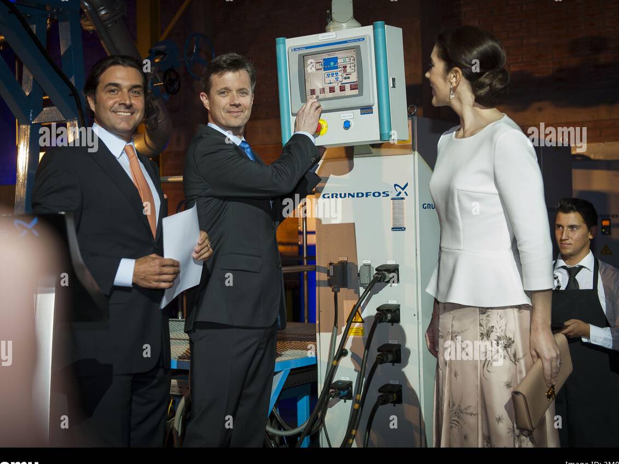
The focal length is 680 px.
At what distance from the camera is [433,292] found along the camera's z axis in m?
2.07

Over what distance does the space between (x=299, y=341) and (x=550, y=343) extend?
178cm

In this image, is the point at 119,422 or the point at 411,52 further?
the point at 411,52

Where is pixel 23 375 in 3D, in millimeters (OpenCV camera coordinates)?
(-626, 315, 1491)

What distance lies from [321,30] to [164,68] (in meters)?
2.04

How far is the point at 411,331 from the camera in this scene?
2.89 m

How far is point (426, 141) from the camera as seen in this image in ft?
9.60

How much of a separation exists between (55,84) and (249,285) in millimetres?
1991

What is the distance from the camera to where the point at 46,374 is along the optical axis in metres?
1.47

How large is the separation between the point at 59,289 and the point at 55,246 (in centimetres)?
11

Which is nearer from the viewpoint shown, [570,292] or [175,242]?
[175,242]

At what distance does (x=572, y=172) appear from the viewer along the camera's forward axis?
18.0 ft

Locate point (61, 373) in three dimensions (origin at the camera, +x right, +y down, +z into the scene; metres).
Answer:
(-0.61, 0.35, 1.67)

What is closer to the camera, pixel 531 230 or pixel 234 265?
pixel 531 230

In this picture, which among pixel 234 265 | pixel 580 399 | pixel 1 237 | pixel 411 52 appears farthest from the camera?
pixel 411 52

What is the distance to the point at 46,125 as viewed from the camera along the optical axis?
3.81 metres

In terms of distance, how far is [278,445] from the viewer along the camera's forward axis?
316cm

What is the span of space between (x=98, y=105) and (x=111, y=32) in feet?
13.1

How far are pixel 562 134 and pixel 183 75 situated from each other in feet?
13.5

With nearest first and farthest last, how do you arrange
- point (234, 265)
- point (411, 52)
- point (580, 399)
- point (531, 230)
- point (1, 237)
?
point (1, 237), point (531, 230), point (234, 265), point (580, 399), point (411, 52)

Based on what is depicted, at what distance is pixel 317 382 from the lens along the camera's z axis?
10.5ft

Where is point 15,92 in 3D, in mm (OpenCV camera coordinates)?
(-1556, -739, 3600)

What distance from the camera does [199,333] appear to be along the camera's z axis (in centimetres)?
230
